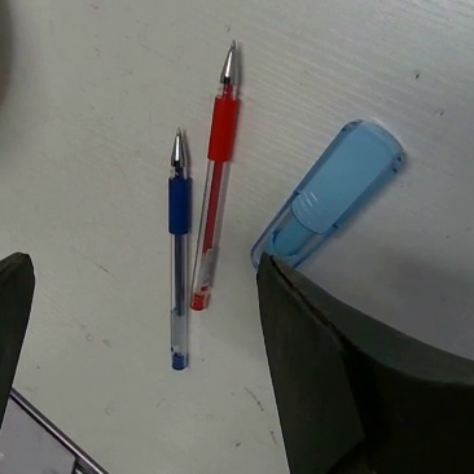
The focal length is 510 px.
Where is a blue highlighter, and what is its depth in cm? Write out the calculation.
Location: (360, 162)
Opposite edges: (302, 180), (345, 223)
Size in pixels = √((345 - 302)² + (223 - 180)²) = 61 px
Actual size ≈ 2.5 cm
Distance = focal length · actual size / size in pixels = 510 · 2.5 / 61 = 20.9 cm
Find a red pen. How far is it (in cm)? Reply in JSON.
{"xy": [224, 114], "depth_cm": 23.2}
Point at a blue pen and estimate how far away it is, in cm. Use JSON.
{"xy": [179, 181], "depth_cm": 25.6}
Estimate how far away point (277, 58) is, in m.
0.219
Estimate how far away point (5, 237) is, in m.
0.357
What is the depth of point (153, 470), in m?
0.340
